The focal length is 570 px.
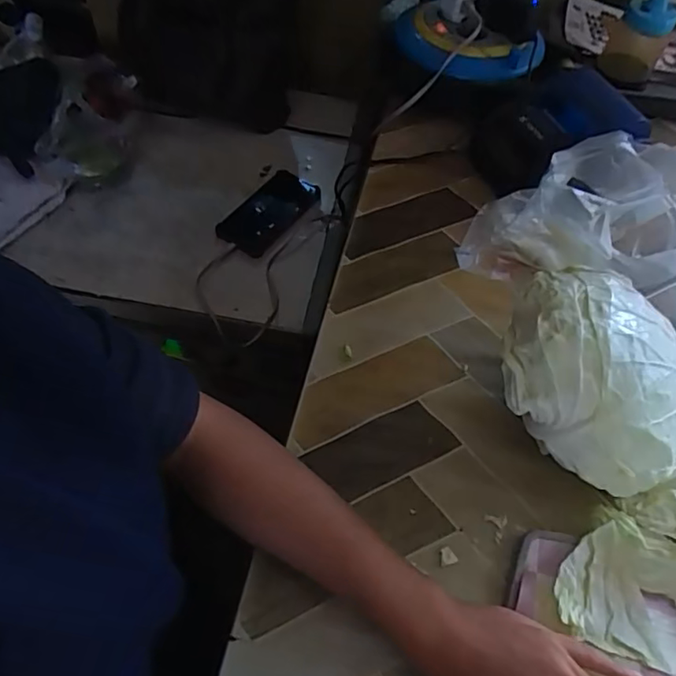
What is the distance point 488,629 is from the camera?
34.8 centimetres

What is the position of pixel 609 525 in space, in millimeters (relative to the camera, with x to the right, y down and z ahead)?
(189, 131, 396)

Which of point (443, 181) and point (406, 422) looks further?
point (443, 181)

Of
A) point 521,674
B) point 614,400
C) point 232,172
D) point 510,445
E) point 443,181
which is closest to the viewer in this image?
point 521,674

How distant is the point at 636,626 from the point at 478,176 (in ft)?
1.487

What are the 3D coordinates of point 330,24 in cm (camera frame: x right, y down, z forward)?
(-1.1, -45.2, 82.0)

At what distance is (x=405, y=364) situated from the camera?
1.641ft

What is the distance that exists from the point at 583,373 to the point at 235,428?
0.235 metres

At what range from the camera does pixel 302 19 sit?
839 mm

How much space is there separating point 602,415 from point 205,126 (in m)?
0.758

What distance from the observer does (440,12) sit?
0.688m

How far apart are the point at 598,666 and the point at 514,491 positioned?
12.2 cm

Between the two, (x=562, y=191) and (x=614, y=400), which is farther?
(x=562, y=191)

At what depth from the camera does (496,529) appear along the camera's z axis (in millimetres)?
424

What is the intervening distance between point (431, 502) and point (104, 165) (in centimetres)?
69.5

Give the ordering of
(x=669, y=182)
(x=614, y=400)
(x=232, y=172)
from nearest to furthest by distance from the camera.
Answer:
(x=614, y=400) → (x=669, y=182) → (x=232, y=172)

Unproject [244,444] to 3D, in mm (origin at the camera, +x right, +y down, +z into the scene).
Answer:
(-63, 73, 386)

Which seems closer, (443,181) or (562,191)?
(562,191)

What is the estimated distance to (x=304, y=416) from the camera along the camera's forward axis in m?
0.464

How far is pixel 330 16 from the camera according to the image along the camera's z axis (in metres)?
0.809

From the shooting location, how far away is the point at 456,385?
0.491 meters

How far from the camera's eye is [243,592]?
38.7cm

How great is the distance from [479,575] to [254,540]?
16.2cm
